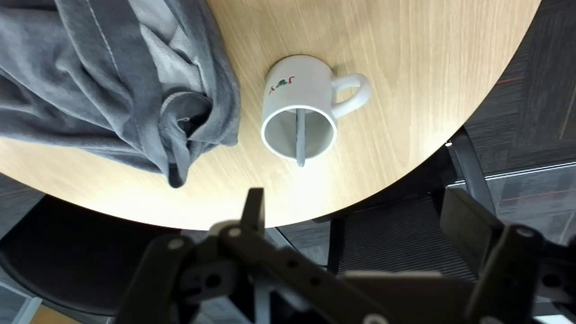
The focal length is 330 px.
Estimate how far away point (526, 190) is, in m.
1.725
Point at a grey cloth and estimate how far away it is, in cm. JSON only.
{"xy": [113, 76], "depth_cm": 39.2}
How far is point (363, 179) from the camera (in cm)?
59.2
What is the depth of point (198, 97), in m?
0.435
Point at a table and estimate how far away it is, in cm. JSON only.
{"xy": [427, 59], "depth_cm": 42.3}
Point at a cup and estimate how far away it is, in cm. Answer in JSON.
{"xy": [297, 83], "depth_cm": 38.3}
